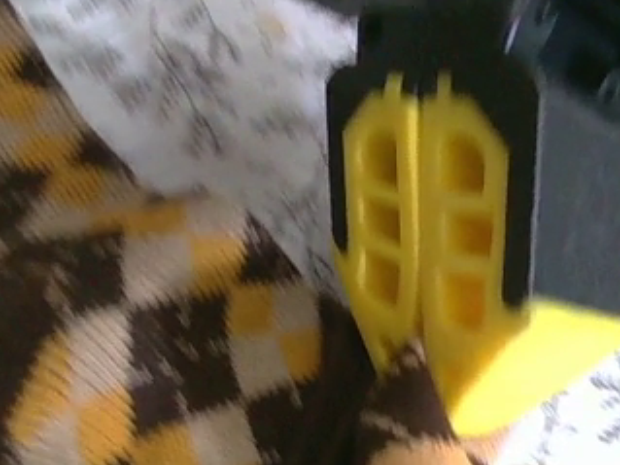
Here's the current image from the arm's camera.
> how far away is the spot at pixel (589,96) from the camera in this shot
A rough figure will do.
0.13 meters
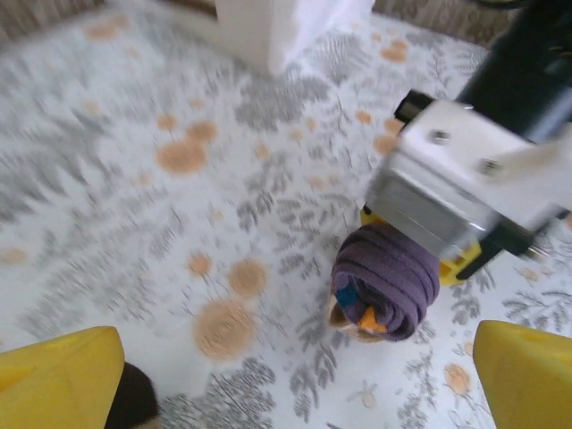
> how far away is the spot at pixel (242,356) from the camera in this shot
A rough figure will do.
0.23 meters
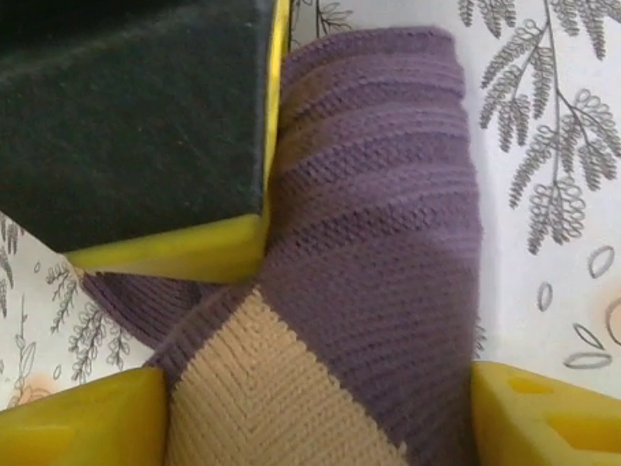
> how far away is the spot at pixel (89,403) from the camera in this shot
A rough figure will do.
0.08 meters
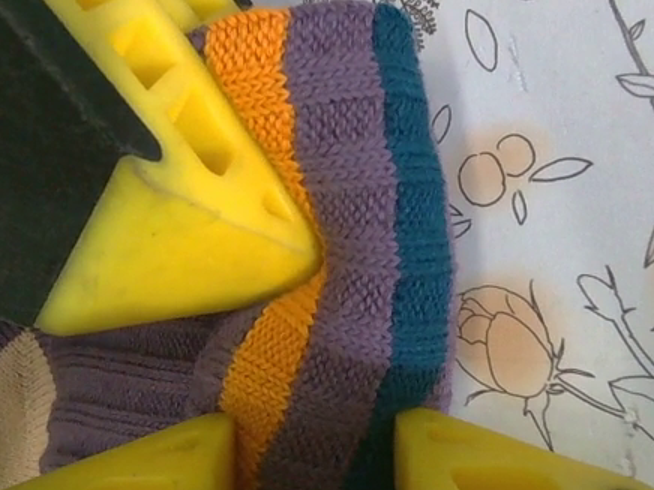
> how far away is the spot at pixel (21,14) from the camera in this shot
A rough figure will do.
0.05 meters
